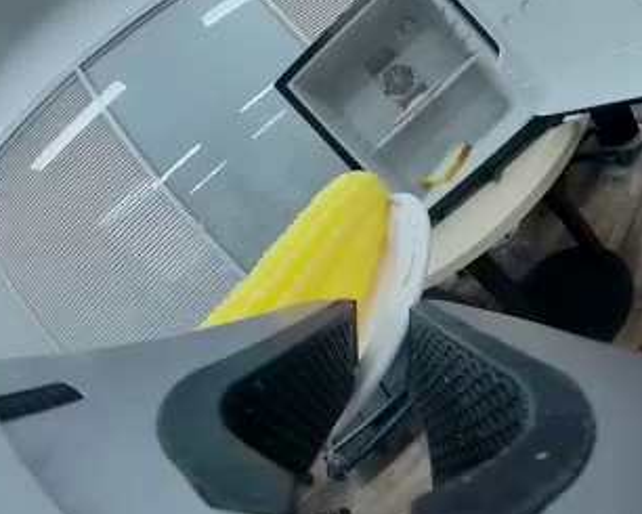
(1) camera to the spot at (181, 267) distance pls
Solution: Maybe 1.7 m.
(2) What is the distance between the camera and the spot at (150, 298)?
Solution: 1.7 m from the camera.
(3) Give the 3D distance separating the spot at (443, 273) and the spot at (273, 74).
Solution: Close to 1.5 m.
